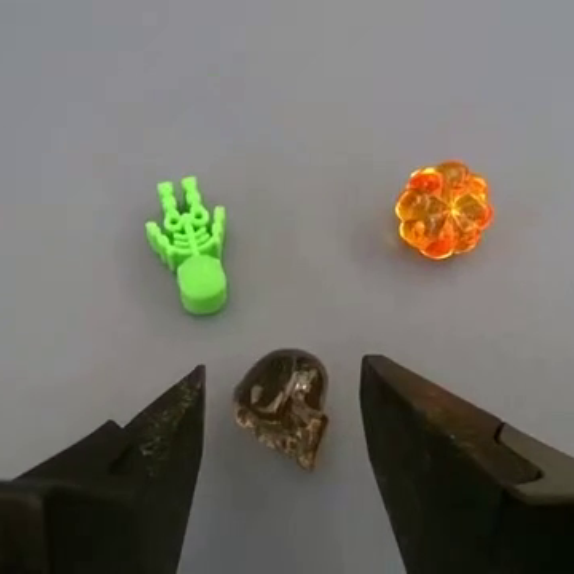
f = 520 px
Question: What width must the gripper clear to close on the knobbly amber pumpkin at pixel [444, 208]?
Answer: 0.9 inches

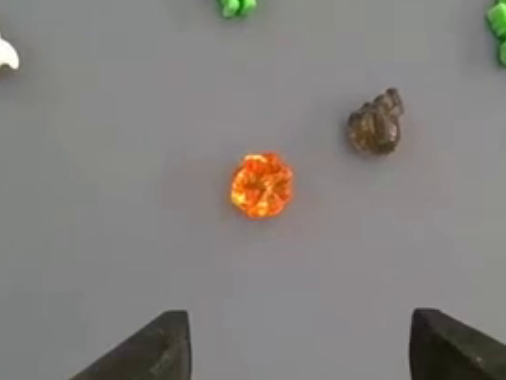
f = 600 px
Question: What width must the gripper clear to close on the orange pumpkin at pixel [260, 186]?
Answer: 0.9 inches

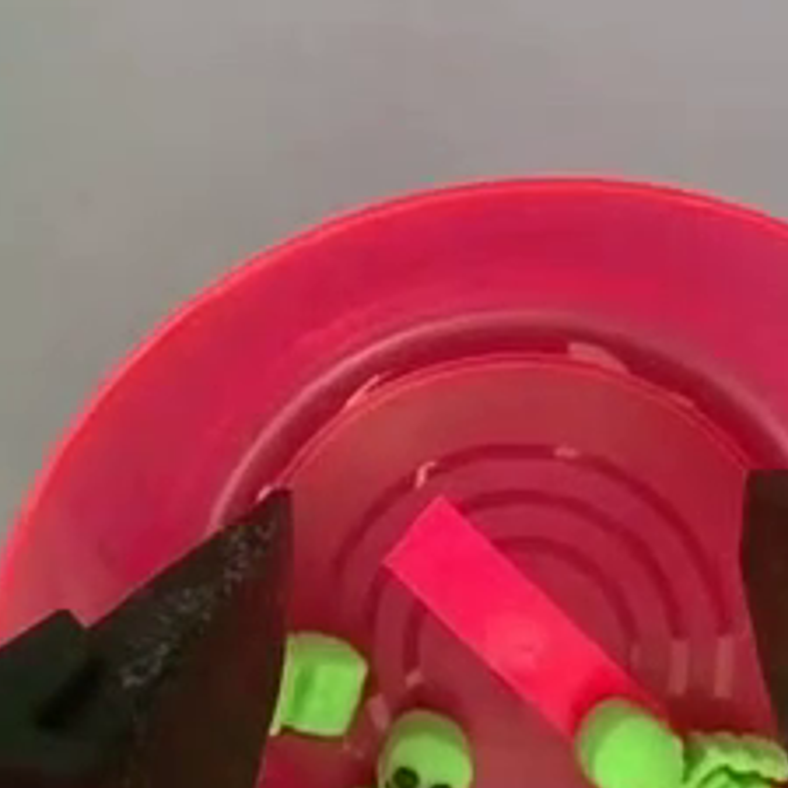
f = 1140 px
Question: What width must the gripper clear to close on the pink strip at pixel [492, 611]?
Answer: 0.5 inches

